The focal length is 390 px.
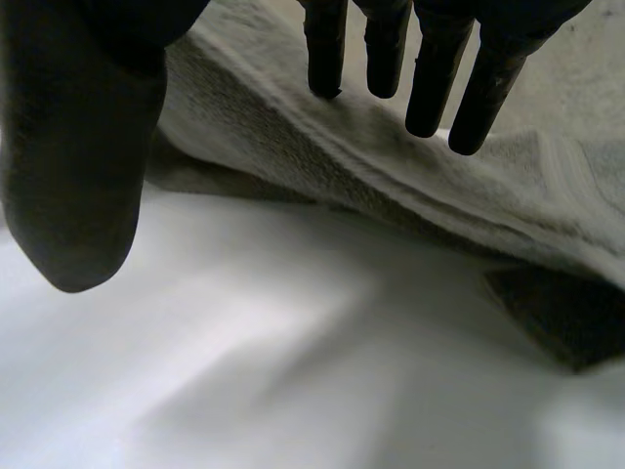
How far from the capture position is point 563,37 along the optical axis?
0.535 meters

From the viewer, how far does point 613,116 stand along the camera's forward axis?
53.3cm

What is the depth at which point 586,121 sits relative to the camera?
55.3 cm

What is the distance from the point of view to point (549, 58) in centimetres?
55.3
